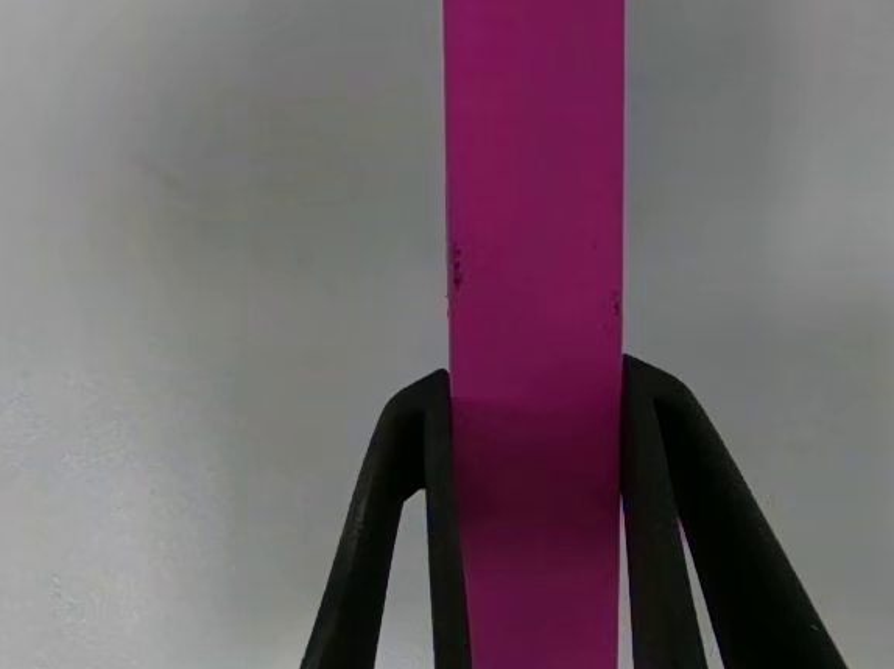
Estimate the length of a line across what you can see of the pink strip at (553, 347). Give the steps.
Physical size ≈ 1.9 cm
Opposite edges: (450, 347), (620, 347)
Size in pixels = 620 − 450 = 170 px
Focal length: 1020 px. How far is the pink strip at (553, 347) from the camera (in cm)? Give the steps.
Distance from the camera = focal length × physical size ÷ size in pixels = 1020 × 1.9 ÷ 170 = 11.4 cm
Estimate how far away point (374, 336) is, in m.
0.146
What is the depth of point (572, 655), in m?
0.127
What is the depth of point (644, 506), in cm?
10.7
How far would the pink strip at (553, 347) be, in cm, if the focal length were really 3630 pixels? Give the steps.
Distance from the camera = focal length × physical size ÷ size in pixels = 3630 × 1.9 ÷ 170 = 40.6 cm
